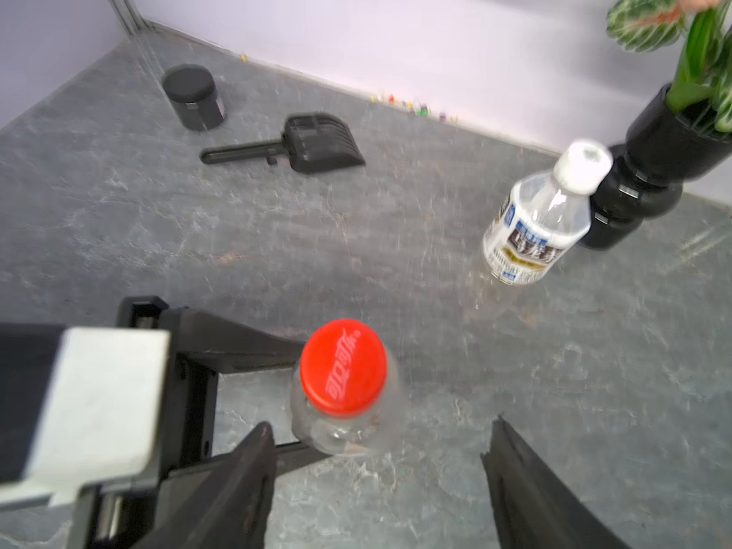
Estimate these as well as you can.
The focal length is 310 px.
(1) From the camera, how far is the spot at pixel (223, 217)?
Solution: About 423 millimeters
(2) Point to the red cap.
Solution: (342, 365)
(3) Checking: how far is the spot at pixel (49, 346) from my camera right now?
Solution: About 72 millimeters
